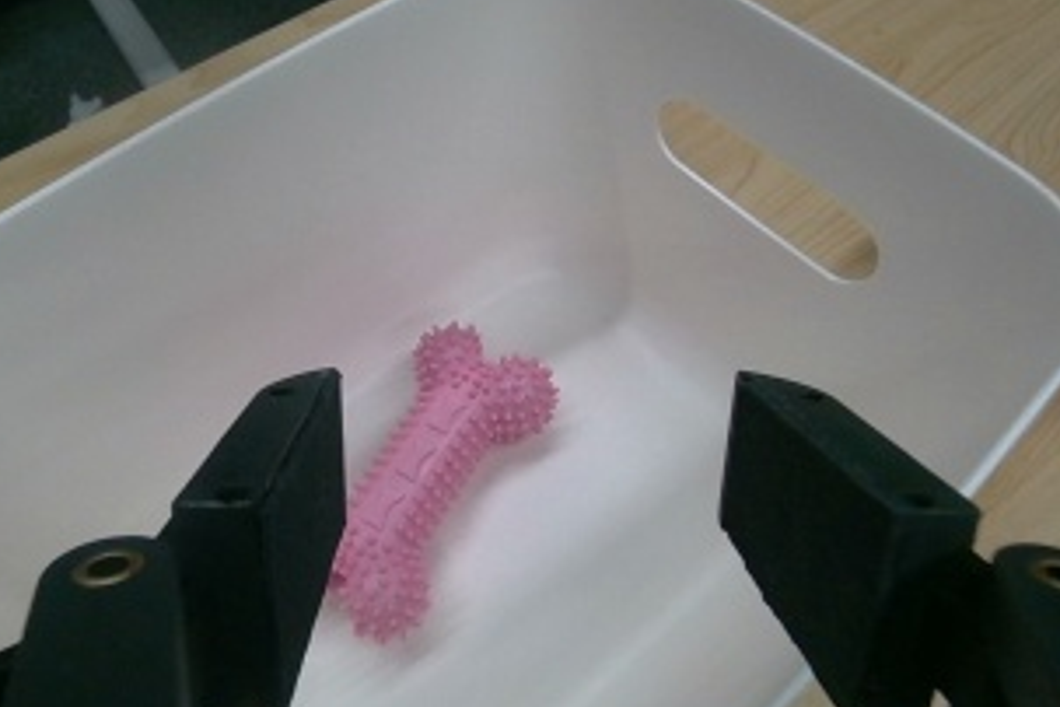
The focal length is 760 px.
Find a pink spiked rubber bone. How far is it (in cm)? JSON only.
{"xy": [442, 477], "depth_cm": 26.5}
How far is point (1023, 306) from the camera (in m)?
0.17
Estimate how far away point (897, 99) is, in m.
0.18
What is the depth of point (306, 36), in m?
0.43
